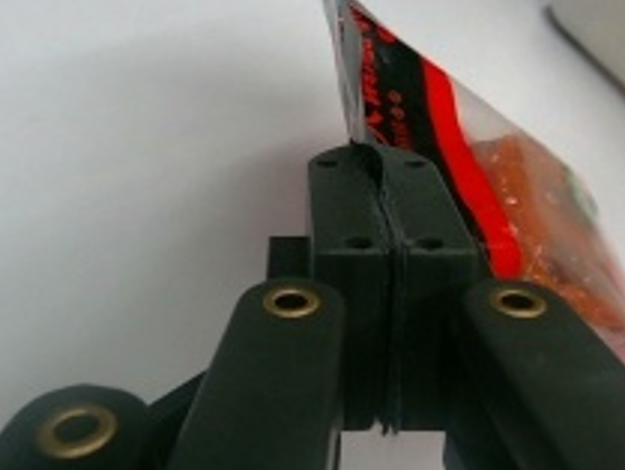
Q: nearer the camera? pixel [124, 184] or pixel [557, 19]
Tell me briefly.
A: Pixel [124, 184], it seems.
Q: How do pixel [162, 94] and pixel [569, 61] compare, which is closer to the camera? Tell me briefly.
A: Pixel [162, 94] is closer.
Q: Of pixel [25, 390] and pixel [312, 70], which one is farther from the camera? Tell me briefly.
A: Farther: pixel [312, 70]
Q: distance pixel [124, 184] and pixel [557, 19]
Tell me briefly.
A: Around 0.214 meters.
